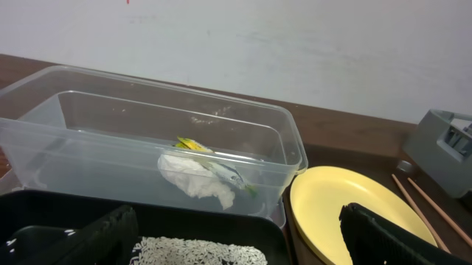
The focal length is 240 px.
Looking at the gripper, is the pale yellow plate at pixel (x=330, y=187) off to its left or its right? Right.
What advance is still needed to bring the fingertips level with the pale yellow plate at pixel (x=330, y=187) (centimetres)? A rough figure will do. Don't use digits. Twenty-two centimetres.
